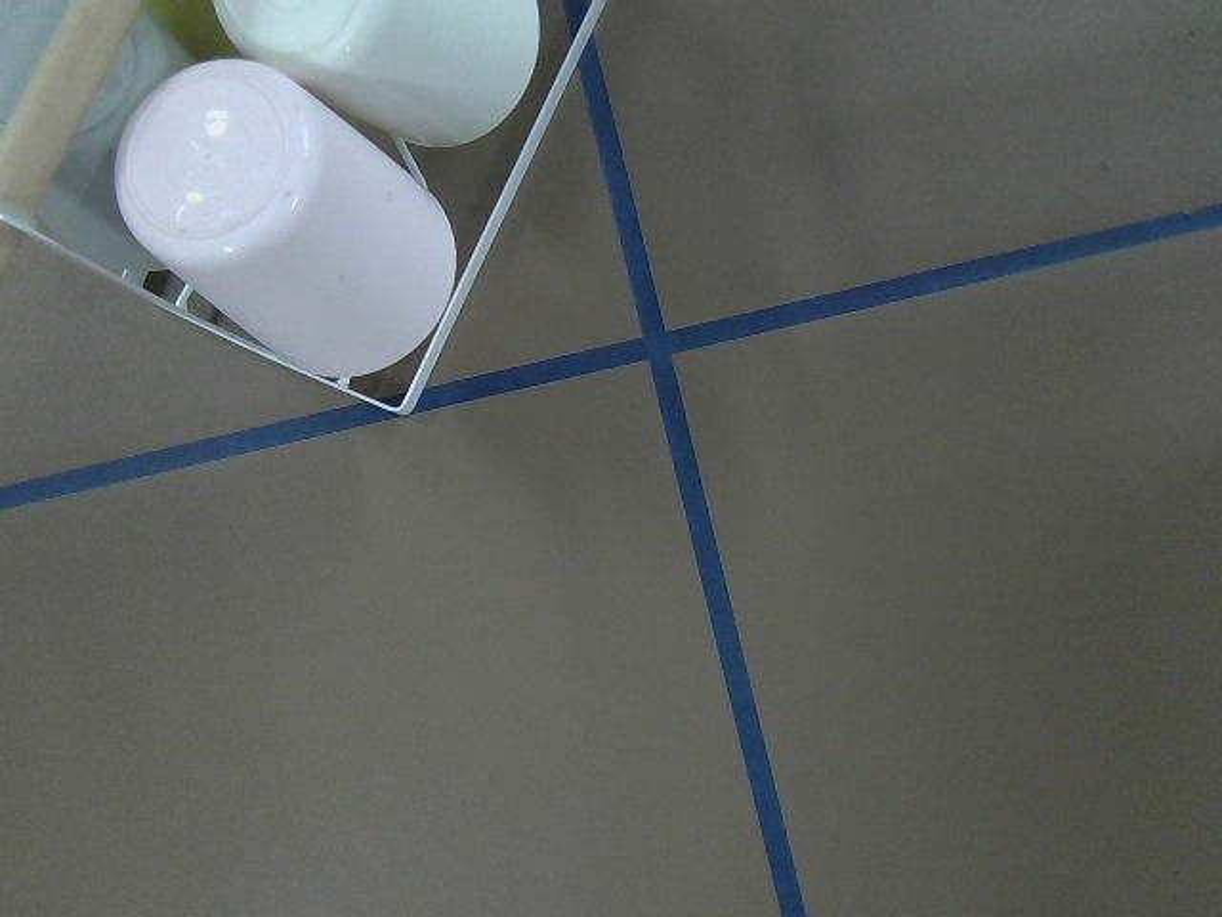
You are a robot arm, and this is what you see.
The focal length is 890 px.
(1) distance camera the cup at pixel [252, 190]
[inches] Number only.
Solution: 8.6
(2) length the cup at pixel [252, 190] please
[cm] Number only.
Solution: 9.9
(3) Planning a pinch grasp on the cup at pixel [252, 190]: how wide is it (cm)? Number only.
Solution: 6.0
